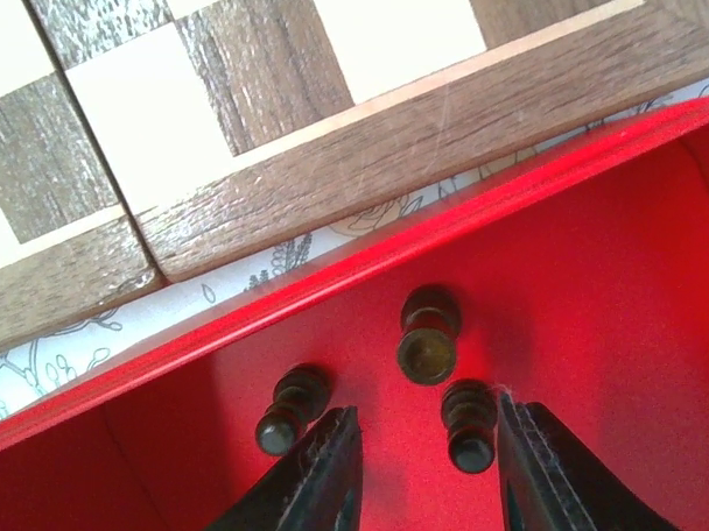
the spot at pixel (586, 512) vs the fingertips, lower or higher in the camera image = lower
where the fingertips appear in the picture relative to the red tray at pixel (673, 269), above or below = below
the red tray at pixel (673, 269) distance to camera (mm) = 133
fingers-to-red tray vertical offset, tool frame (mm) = 11 up
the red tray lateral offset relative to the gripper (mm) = 61 right
